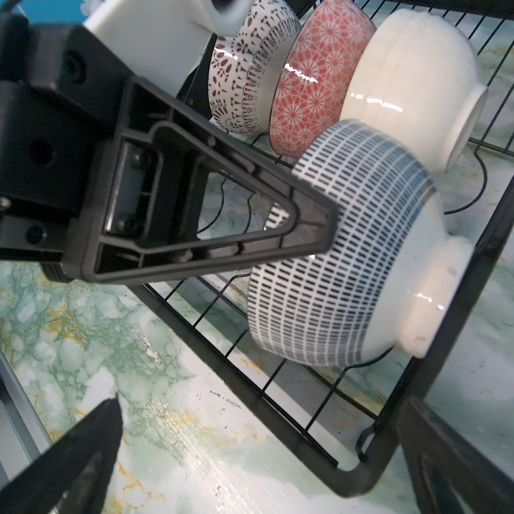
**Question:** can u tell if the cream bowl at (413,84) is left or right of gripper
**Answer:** right

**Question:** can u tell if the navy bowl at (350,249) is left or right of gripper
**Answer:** right

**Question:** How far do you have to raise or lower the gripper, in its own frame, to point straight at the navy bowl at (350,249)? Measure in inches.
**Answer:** 1.7 in up

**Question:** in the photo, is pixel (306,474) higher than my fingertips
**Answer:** no

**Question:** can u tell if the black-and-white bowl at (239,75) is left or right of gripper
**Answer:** left

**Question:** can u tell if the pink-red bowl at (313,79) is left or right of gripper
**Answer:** right

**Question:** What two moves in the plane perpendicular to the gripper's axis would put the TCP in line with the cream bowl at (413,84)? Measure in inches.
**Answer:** 3.6 in right, 3.7 in up

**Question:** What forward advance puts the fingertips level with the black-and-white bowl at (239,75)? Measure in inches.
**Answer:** 8.1 in

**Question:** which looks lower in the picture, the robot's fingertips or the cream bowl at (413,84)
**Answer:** the robot's fingertips

